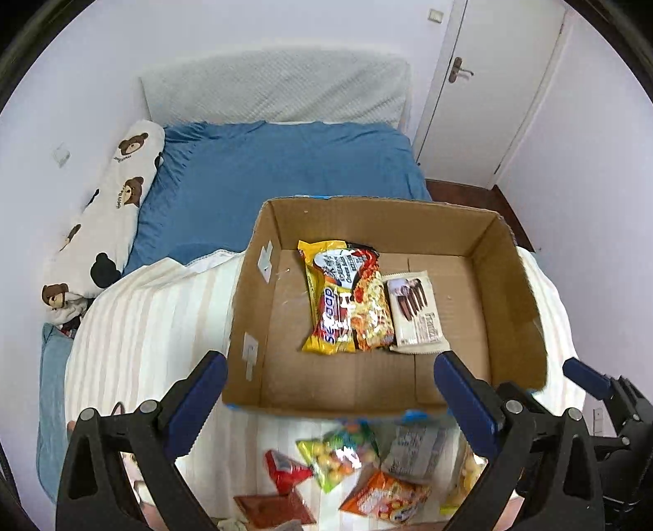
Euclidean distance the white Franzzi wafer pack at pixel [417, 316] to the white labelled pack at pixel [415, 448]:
18 centimetres.
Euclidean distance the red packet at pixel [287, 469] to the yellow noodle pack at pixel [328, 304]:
21 centimetres.
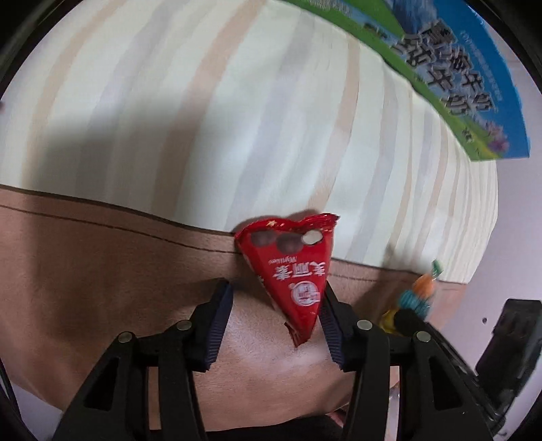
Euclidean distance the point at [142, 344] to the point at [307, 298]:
8 centimetres.
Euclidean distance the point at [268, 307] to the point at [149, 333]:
8 centimetres.
